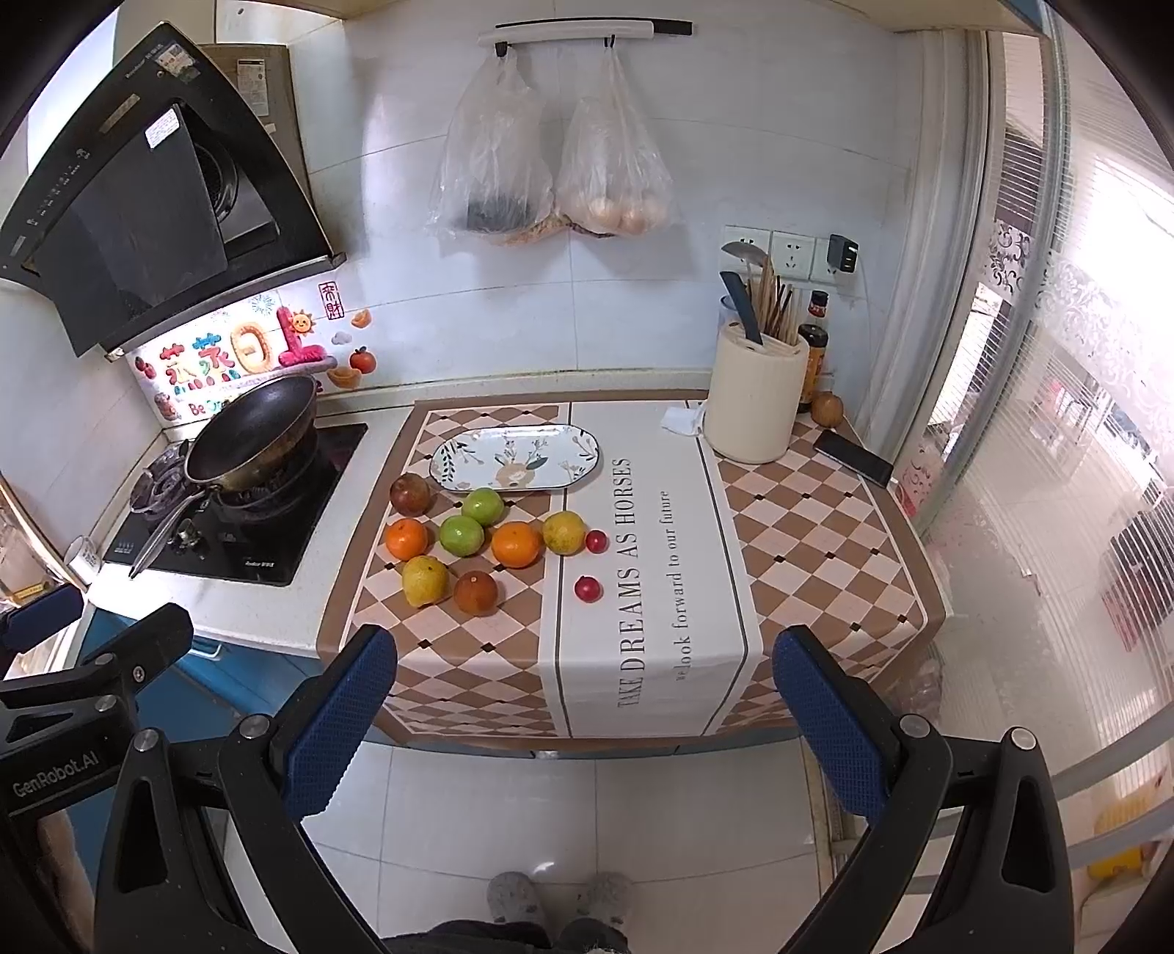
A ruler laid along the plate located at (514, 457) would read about 11.4 inches.
